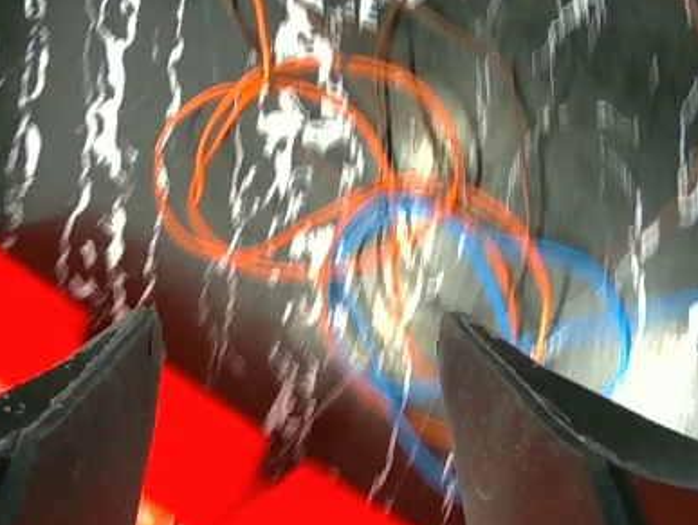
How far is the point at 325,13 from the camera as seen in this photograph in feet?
0.866

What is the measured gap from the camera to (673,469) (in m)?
0.070

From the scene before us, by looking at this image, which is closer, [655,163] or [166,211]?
[655,163]

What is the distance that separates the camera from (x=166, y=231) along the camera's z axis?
0.328 m

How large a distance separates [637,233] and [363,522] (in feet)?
0.511

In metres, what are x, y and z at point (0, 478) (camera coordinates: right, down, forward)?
(-0.035, 0.022, 0.070)

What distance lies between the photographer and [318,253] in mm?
290

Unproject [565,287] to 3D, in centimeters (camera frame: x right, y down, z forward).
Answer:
(7.3, 0.8, 24.5)

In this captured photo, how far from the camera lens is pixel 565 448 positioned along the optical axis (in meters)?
0.080

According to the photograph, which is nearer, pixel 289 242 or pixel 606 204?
pixel 606 204

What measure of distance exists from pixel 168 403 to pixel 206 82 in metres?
0.145

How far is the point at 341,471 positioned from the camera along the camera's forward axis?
0.308m

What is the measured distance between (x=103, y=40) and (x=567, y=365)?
24.7cm

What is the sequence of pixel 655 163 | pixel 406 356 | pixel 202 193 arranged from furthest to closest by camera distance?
pixel 202 193 → pixel 406 356 → pixel 655 163

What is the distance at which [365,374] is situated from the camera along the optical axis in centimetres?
29.2

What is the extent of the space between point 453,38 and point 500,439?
0.174 metres

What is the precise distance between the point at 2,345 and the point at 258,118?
15.7cm

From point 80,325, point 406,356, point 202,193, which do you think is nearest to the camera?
point 406,356

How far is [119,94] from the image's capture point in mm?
323

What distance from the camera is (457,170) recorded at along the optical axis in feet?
0.832

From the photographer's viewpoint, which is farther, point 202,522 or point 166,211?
point 166,211

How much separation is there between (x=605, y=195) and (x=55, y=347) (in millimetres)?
251

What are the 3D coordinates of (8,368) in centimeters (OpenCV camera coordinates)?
(-14.7, 4.6, 29.7)
